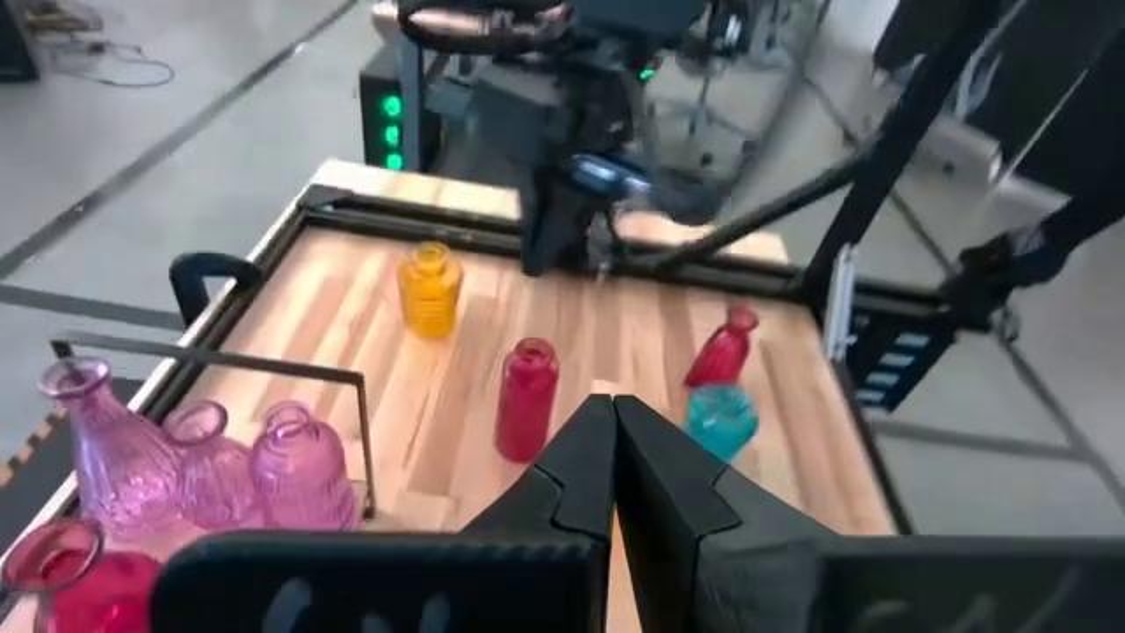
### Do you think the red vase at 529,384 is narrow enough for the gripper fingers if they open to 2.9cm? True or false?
false

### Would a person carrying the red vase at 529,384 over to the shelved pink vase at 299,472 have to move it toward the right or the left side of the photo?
left

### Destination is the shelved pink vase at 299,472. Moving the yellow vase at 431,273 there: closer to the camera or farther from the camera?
closer

